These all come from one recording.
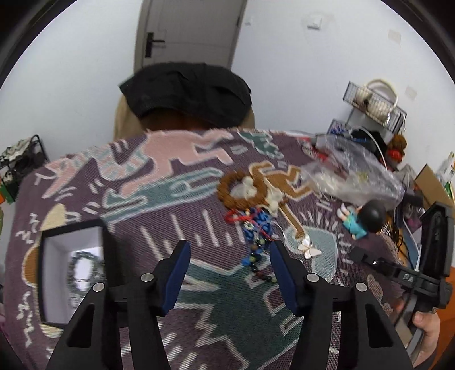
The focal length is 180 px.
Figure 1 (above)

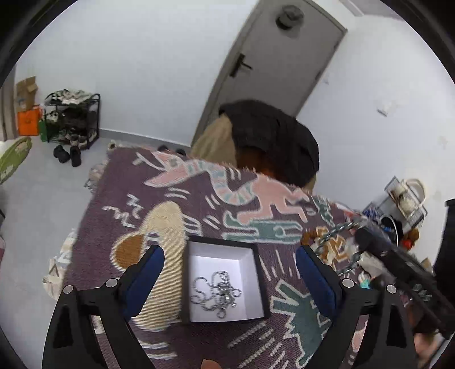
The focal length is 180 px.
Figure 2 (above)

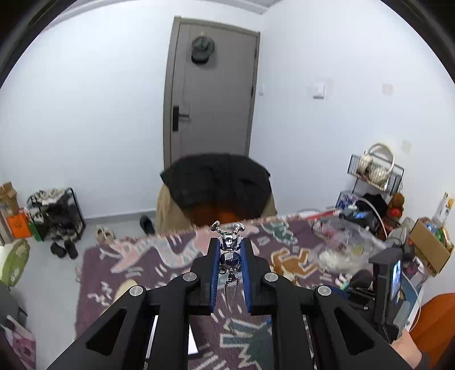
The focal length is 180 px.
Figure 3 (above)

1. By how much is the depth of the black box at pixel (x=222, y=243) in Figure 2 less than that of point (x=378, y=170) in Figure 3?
31.1 cm
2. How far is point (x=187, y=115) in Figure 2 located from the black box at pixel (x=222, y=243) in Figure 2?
151.6 cm
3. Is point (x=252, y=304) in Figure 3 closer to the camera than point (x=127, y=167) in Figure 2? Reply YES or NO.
YES
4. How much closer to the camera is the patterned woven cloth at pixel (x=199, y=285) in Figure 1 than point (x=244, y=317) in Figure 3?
12.3 cm
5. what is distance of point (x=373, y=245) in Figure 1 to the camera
27.5 cm
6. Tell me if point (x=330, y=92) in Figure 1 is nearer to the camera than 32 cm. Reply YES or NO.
NO
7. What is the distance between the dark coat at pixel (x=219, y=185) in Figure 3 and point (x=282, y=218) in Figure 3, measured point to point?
29.3 cm
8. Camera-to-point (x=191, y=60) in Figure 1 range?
114.4 cm
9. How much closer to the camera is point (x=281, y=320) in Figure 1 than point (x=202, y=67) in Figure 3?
107.2 cm
